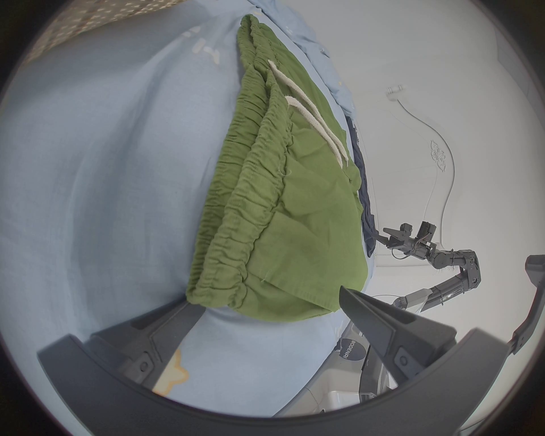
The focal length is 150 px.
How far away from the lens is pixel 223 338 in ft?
0.248

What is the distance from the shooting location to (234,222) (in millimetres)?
74

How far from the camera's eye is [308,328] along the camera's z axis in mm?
152

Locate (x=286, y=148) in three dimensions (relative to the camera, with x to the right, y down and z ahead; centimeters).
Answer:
(1.1, -5.2, 10.4)

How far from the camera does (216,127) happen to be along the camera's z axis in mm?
91

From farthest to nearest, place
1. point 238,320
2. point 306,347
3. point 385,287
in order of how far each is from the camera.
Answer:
1. point 385,287
2. point 306,347
3. point 238,320

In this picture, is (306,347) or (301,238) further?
(306,347)

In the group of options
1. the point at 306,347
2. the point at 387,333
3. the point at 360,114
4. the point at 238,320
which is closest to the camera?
the point at 387,333

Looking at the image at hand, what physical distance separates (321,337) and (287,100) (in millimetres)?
292

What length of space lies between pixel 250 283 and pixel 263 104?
132 mm

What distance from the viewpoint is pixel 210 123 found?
88 millimetres

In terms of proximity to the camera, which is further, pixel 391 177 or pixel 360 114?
pixel 360 114

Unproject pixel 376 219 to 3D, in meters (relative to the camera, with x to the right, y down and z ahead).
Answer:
(0.694, 0.008, 0.856)

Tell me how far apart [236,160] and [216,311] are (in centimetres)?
9.5

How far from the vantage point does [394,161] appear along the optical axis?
789 mm

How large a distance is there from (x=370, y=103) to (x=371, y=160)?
0.572 meters

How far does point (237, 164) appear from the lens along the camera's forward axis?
0.088m

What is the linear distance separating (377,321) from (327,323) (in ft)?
0.623

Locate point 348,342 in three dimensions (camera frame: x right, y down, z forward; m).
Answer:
(0.177, 0.290, 0.255)

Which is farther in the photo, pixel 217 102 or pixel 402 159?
pixel 402 159

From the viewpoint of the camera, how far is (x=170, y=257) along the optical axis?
0.211 feet

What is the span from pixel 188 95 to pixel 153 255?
103 mm

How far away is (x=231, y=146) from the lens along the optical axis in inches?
3.47
